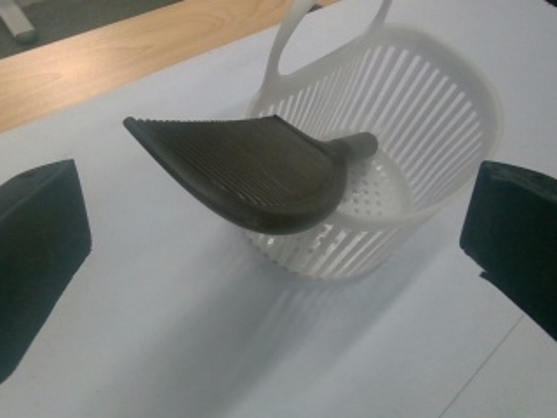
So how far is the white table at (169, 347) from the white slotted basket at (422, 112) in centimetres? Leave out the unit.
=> 20.3
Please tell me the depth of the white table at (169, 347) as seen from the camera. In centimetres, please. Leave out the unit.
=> 19.6
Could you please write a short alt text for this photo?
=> A dark, ribbed, scoop-like tool rests in a white slotted basket on a white surface, between two open gripper jaws.
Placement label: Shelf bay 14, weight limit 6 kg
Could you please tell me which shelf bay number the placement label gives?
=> The label gives shelf bay 14.
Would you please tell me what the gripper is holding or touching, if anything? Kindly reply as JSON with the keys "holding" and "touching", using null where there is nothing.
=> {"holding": null, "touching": null}
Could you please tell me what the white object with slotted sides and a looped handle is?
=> A plastic basket
